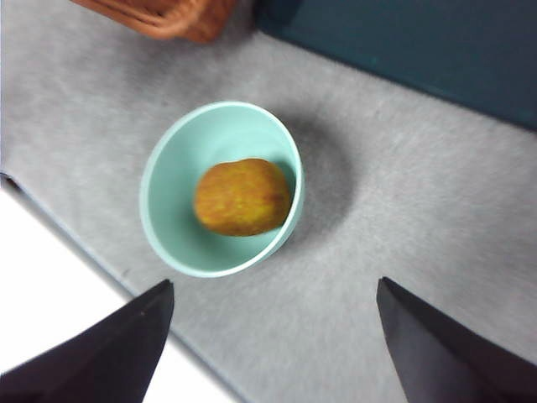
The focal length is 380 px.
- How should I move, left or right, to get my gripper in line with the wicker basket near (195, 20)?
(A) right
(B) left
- (B) left
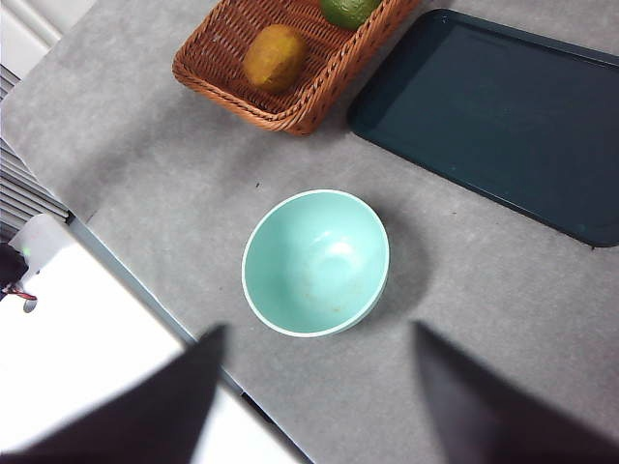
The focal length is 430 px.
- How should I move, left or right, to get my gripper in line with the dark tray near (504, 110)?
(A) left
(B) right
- (B) right
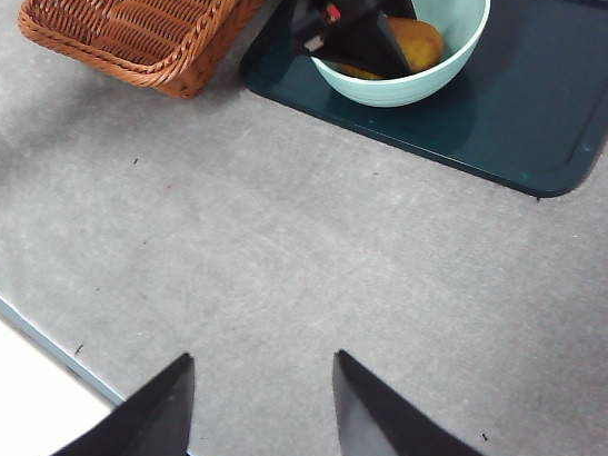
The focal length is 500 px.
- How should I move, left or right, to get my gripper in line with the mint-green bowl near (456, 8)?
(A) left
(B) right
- (B) right
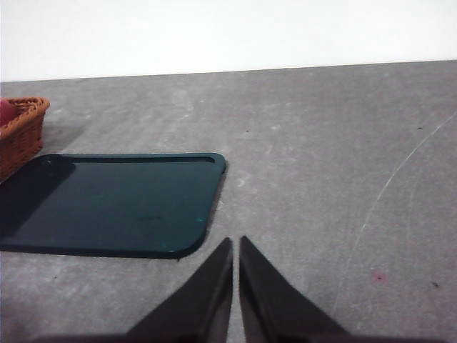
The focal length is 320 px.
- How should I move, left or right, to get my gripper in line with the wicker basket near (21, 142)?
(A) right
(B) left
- (B) left
